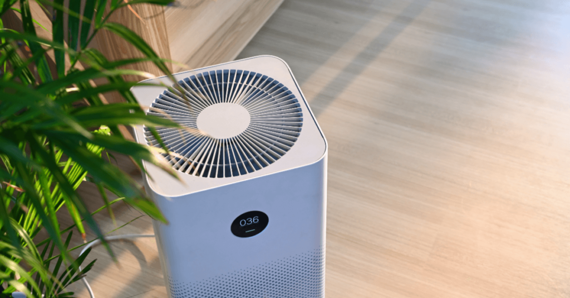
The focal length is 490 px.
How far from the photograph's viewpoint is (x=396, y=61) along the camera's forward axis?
202cm

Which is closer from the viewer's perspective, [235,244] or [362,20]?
[235,244]

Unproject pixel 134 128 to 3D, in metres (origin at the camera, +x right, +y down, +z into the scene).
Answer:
(-0.23, -0.03, 0.75)

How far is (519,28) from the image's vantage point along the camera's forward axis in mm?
2213

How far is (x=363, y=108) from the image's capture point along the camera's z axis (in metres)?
1.82

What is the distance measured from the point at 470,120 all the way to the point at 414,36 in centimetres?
55

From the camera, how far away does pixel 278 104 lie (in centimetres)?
82

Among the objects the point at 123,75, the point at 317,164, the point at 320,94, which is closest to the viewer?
the point at 317,164

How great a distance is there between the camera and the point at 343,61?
202cm

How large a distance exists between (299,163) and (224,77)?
0.81ft

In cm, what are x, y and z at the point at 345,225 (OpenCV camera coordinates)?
(18, 23, 146)

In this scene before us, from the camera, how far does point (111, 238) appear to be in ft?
4.56

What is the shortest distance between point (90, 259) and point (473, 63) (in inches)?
64.1

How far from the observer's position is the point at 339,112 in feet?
5.93

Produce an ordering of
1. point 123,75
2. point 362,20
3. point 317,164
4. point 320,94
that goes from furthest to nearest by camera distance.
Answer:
point 362,20, point 320,94, point 123,75, point 317,164

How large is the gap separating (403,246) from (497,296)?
0.27m

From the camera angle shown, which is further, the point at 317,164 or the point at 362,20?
the point at 362,20

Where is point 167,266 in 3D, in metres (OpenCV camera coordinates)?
(-0.20, 0.20, 0.82)

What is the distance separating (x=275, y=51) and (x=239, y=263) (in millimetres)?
1350

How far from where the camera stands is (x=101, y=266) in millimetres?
1339

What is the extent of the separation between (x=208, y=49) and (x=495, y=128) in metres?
1.06

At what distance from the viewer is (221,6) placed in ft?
5.41

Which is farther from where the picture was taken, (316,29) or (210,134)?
(316,29)
